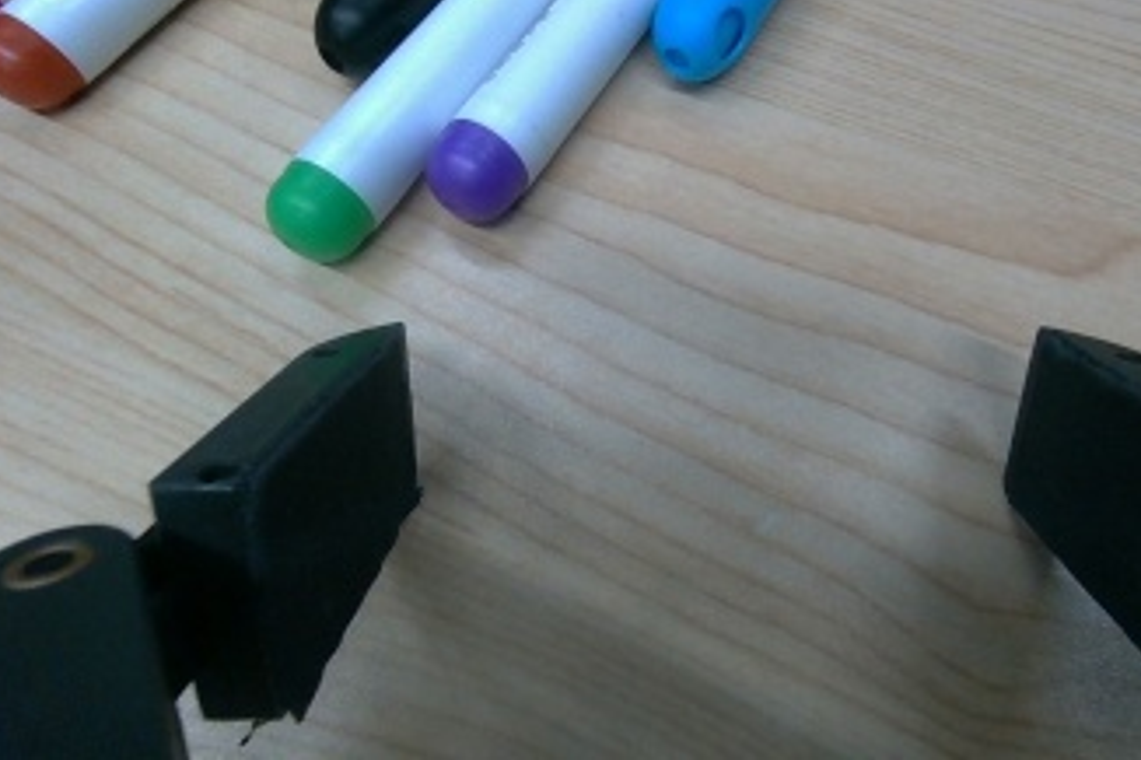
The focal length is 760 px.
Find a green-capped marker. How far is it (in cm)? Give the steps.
Location: (320, 215)
Edge pixels: (294, 246), (342, 182)
Size in pixels = sqrt((342 - 294)^2 + (246 - 182)^2) = 80 px
True size: about 1.2 cm
Distance = focal length * true size / size in pixels = 760 * 1.2 / 80 = 11.4 cm
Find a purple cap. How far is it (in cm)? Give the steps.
Location: (474, 169)
Edge pixels: (438, 146), (514, 202)
Size in pixels = sqrt((514 - 438)^2 + (202 - 146)^2) = 94 px
True size: about 1.4 cm
Distance = focal length * true size / size in pixels = 760 * 1.4 / 94 = 11.3 cm
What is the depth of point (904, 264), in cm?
11.9
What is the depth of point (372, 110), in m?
0.115
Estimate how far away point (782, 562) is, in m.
0.099
